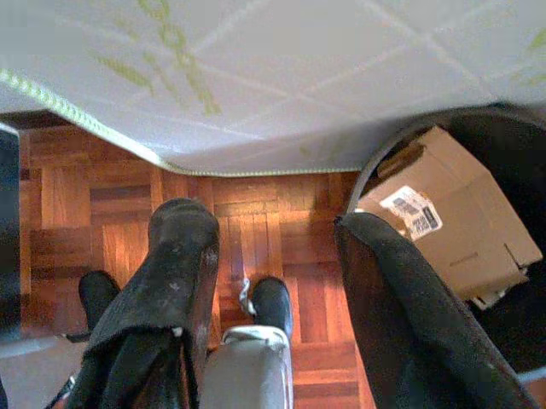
What's the camera depth reading for the brown cardboard box @ (448, 213)? Round it. 43 centimeters
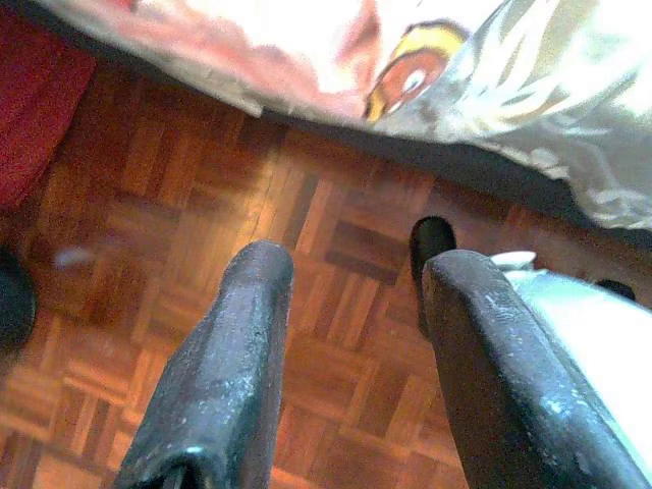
What's the camera depth reading for the point at (328, 377)? Round it. 69 centimeters
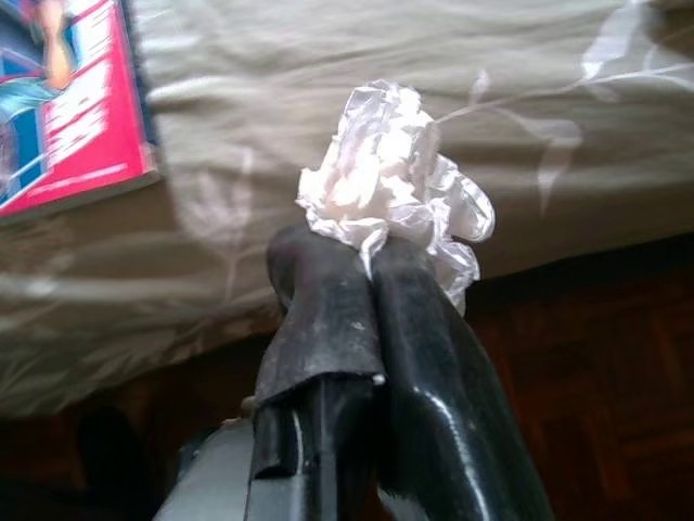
What's the camera depth reading for the crumpled white tissue @ (390, 185)? Round it. 9 centimeters
